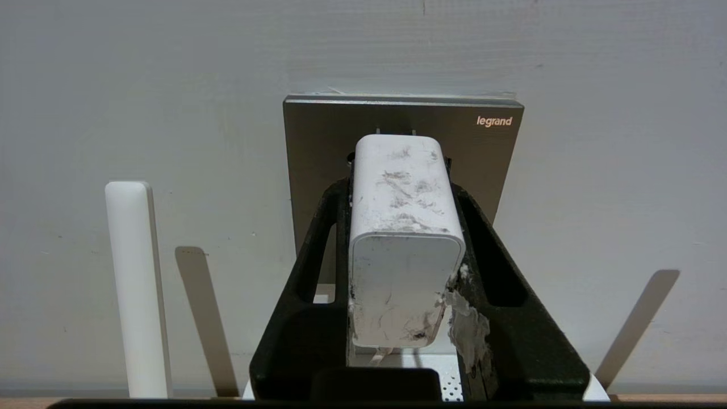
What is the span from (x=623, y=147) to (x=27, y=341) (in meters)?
0.307

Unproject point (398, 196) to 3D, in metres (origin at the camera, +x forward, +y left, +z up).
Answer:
(0.096, -0.009, 0.004)

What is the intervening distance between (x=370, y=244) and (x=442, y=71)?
0.072m

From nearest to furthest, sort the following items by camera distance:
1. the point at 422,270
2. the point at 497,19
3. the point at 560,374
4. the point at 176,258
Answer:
the point at 560,374
the point at 422,270
the point at 497,19
the point at 176,258

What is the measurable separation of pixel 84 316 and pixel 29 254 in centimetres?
4.3

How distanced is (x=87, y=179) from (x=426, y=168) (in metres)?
0.137

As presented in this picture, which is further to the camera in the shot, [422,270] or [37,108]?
[37,108]

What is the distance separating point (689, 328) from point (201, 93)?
27.9cm

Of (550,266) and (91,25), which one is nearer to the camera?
(91,25)

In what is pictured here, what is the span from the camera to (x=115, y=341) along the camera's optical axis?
202 millimetres

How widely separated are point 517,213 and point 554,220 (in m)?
0.018

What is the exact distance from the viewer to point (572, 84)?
0.427 feet

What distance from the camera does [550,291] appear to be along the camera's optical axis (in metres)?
0.188

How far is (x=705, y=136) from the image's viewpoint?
0.472ft

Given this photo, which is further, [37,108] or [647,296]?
[647,296]

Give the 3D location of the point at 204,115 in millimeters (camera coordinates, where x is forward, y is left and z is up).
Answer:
(134, 58, 35)

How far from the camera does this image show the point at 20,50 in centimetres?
12.3

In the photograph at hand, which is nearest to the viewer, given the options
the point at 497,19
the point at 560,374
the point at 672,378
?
the point at 560,374

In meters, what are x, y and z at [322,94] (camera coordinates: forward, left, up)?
(0.130, 0.015, 0.041)

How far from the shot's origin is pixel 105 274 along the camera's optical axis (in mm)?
176

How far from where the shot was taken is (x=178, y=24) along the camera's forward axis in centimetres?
11.8

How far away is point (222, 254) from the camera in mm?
170

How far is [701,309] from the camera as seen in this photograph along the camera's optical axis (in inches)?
7.97
